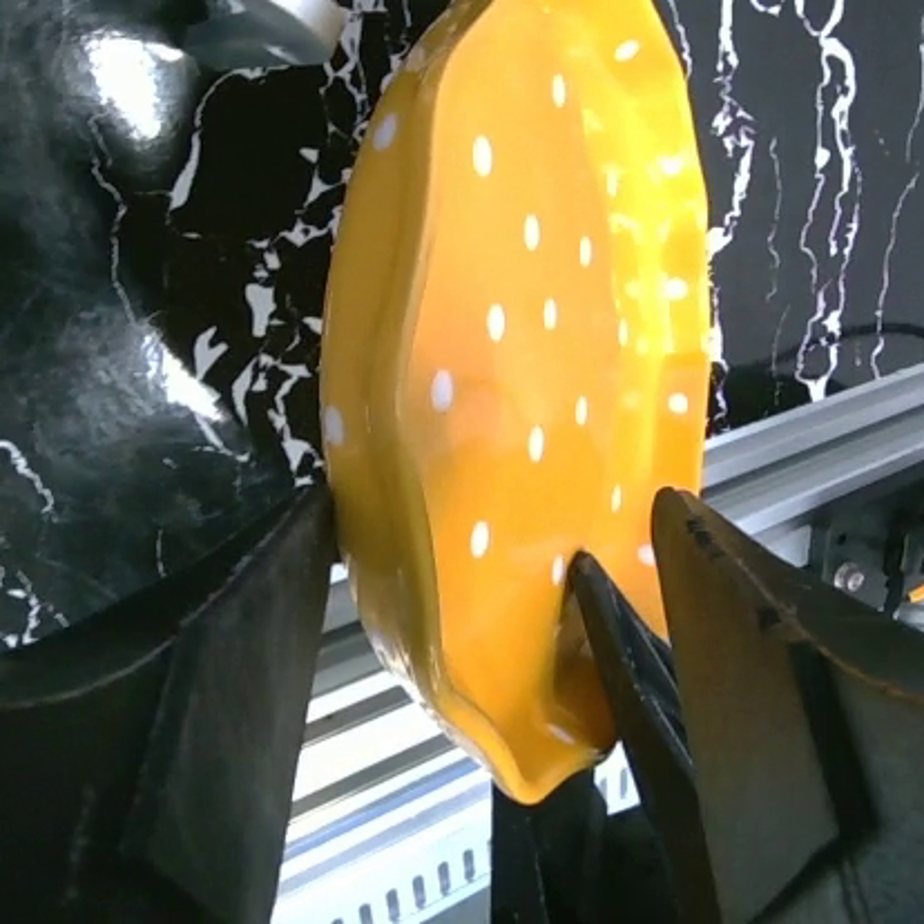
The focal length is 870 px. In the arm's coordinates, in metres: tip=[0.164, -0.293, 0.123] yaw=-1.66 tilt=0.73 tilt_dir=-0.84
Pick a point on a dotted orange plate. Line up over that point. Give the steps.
Dotted orange plate: pixel (516, 355)
Where the gripper would land: (288, 339)
Gap right in the image ~ 0.034 m
Gap up in the image ~ 0.008 m
Image right, in the arm's axes = (cos(yaw), sin(yaw)) = (cos(-1.66), sin(-1.66)) = (-0.089, -0.996)
Image up, in the arm's axes = (-sin(yaw), cos(yaw)) = (0.996, -0.089)
Move = gap right * image right + gap up * image up = 0.034 * (-0.089, -0.996) + 0.008 * (0.996, -0.089) = (0.005, -0.035) m
New position = tip + move = (0.164, -0.293) + (0.005, -0.035) = (0.169, -0.328) m
Distance to move = sqrt(0.005**2 + (-0.035)**2) = 0.035 m
Lined up to begin with (within 0.02 m)? 0.035 >= 0.02, so no
